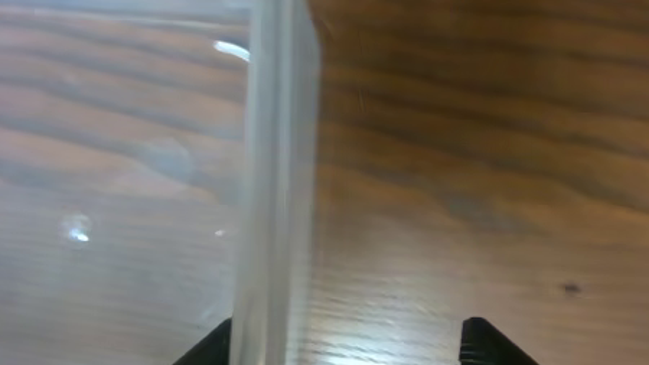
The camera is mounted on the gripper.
* **depth to the point at (553, 95):** 15.5 cm
* **depth reading for the point at (182, 149):** 17.6 cm
* **further back: the point at (23, 42) or the point at (535, 292):** the point at (23, 42)
* **the point at (208, 26) camera range:** 17.3 cm
* **range to the point at (512, 166):** 15.8 cm
* **direct distance the point at (208, 26)–the point at (185, 132):** 3.9 cm
* **lens-to-point at (185, 132) distance:** 17.6 cm
* **distance the point at (23, 42) to the point at (182, 149):** 7.4 cm
